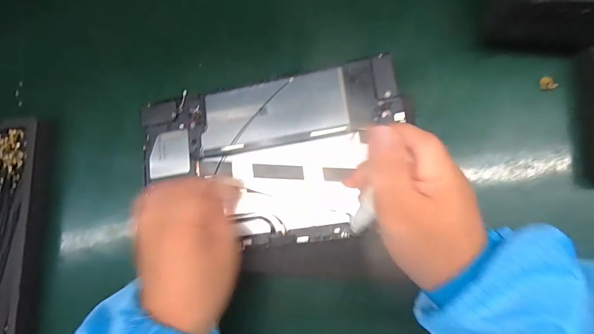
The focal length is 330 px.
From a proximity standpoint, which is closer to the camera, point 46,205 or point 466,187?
point 466,187

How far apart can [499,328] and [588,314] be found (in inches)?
1.60

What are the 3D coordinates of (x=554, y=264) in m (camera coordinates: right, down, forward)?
(0.136, 0.051, 0.174)

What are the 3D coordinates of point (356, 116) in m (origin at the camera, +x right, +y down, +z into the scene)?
(0.050, -0.043, 0.281)

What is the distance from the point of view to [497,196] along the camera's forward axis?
27.4cm

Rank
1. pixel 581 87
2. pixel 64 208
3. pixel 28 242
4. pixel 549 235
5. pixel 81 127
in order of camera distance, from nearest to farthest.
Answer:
pixel 549 235, pixel 581 87, pixel 28 242, pixel 64 208, pixel 81 127

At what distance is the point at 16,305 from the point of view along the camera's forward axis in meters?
0.325

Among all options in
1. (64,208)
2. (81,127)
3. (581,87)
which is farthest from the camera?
(81,127)

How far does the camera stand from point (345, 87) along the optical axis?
0.939 feet

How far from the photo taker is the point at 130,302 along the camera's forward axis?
0.227 meters

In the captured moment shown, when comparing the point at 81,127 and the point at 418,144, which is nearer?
the point at 418,144

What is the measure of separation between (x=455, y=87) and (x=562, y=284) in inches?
7.02

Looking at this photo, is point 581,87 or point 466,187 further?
point 581,87

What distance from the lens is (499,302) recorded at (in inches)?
6.64

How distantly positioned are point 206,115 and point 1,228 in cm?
25.2

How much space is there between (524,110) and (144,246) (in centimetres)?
32.5

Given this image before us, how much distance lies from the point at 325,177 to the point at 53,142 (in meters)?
0.306

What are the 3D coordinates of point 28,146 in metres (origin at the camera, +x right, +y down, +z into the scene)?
(-0.287, -0.022, 0.353)

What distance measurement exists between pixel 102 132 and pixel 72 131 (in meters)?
0.051

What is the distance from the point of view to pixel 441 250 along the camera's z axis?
0.603 feet

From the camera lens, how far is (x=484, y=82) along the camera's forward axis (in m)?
0.286

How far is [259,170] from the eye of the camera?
289mm

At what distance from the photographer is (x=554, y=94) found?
0.896 feet
